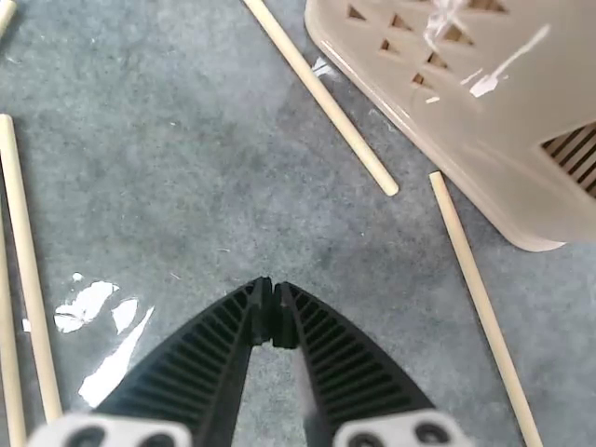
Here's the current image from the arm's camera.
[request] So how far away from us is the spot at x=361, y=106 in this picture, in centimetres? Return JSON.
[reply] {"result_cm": 17}
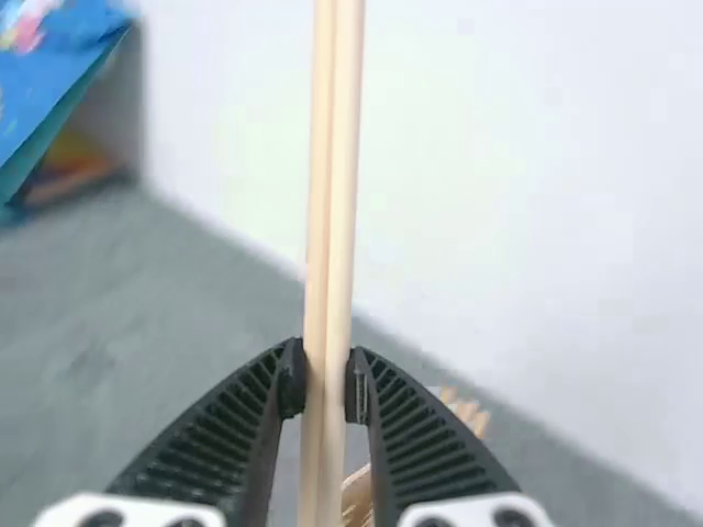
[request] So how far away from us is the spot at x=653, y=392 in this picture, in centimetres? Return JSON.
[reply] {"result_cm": 41}
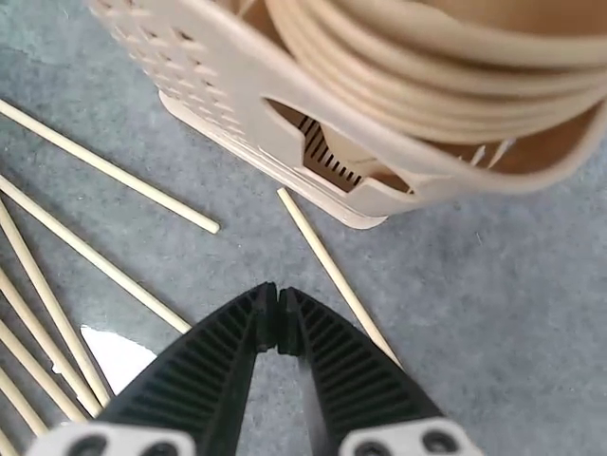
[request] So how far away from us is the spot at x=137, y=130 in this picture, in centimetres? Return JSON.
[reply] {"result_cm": 23}
